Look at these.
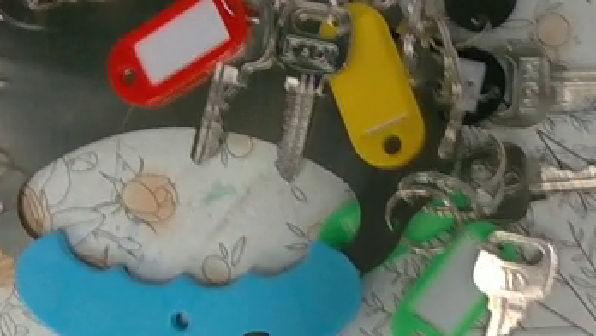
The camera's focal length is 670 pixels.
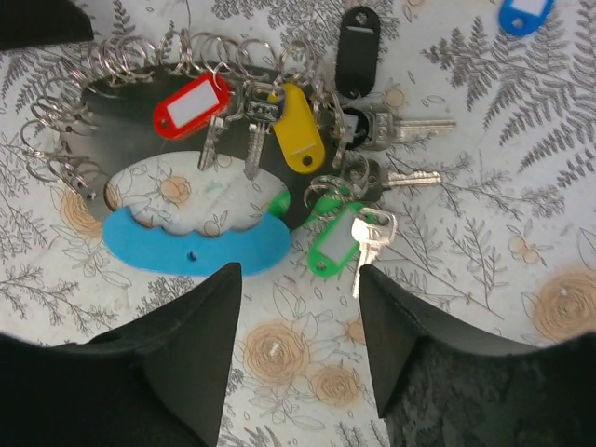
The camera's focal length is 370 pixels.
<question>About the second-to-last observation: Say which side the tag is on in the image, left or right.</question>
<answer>left</answer>
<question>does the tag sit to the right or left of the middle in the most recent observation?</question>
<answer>left</answer>
